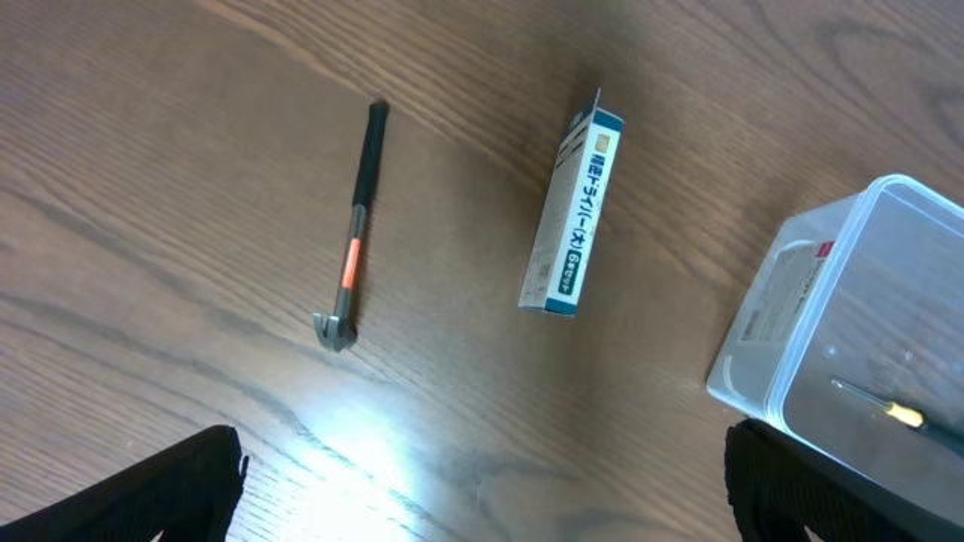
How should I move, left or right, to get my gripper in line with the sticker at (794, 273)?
right
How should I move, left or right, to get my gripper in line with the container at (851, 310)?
right
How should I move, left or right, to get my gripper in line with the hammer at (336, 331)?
left
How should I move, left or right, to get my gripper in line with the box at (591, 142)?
right
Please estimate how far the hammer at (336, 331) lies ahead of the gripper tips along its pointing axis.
19.1 cm
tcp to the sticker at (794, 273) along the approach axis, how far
24.0 cm
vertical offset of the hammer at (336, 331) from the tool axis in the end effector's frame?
9.9 cm down
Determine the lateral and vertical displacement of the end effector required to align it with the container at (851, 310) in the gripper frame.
30.5 cm right, then 13.5 cm down
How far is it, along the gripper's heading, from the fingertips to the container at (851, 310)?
27.8 cm
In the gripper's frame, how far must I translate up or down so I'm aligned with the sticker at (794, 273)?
8.1 cm down
